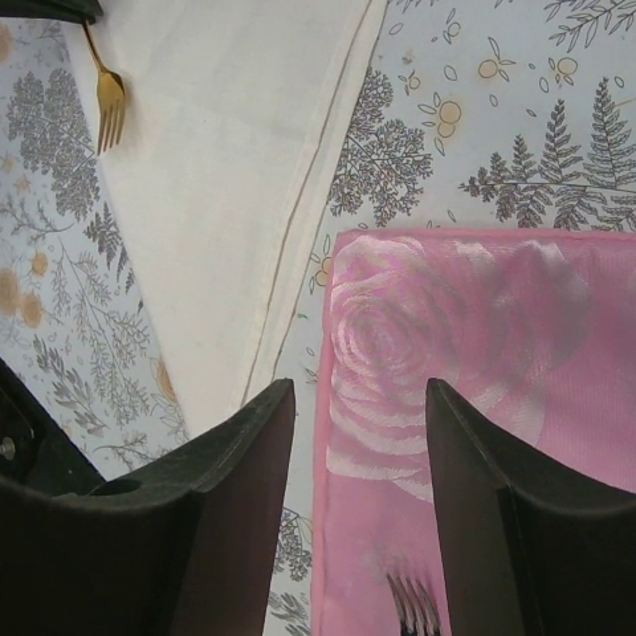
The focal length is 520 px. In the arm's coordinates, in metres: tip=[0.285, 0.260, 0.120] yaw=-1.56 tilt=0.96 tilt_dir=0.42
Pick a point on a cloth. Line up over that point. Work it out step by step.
Cloth: pixel (623, 351)
Spot straight below the gripper: (466, 364)
Error right in the picture ~ 0.063 m
Error up in the picture ~ 0.008 m
Picture right, in the arm's axes = (cos(yaw), sin(yaw)) = (cos(-1.56), sin(-1.56)) = (0.011, -1.000)
Picture up, in the arm's axes = (-sin(yaw), cos(yaw)) = (1.000, 0.011)
Move = error right * picture right + error up * picture up = 0.063 * (0.011, -1.000) + 0.008 * (1.000, 0.011) = (0.009, -0.063) m
Goal = tip + move = (0.285, 0.260) + (0.009, -0.063) = (0.294, 0.197) m
Length of the move = sqrt(0.009**2 + (-0.063)**2) = 0.064 m
Lined up before moving (within 0.02 m)? 0.064 >= 0.02, so no
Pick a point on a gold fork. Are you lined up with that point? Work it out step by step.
Gold fork: pixel (111, 86)
Spot straight below the gripper: (466, 364)
Error right in the picture ~ -0.245 m
Error up in the picture ~ 0.175 m
Picture right, in the arm's axes = (cos(yaw), sin(yaw)) = (cos(-1.56), sin(-1.56)) = (0.011, -1.000)
Picture up, in the arm's axes = (-sin(yaw), cos(yaw)) = (1.000, 0.011)
Move = error right * picture right + error up * picture up = -0.245 * (0.011, -1.000) + 0.175 * (1.000, 0.011) = (0.172, 0.247) m
Goal = tip + move = (0.285, 0.260) + (0.172, 0.247) = (0.457, 0.507) m
Length of the move = sqrt(0.172**2 + 0.247**2) = 0.301 m
Lined up (within 0.02 m)? 0.301 >= 0.02, so no
